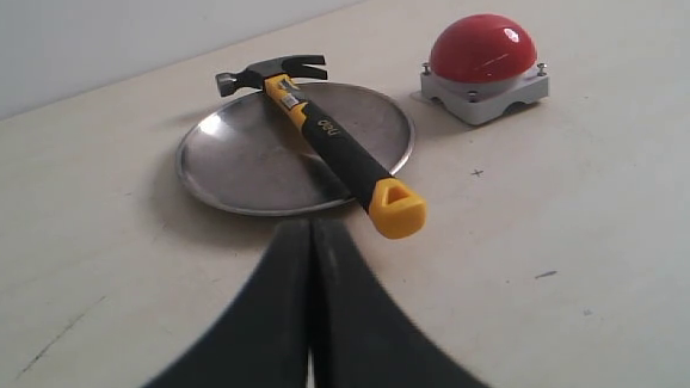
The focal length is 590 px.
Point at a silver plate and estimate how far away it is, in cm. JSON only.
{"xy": [244, 160], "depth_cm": 51.1}
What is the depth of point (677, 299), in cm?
33.4
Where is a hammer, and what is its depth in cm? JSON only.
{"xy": [395, 208], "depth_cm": 35.9}
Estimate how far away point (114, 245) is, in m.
0.444
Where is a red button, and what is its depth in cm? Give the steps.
Location: (482, 49)
Opposite edges: (432, 48), (535, 48)
Span in the image = 535 - 432 = 103 px
Actual span ~ 8.7 cm
Distance = focal length * actual span / span in the image = 590 * 8.7 / 103 = 49.8 cm
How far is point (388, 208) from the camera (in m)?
0.360
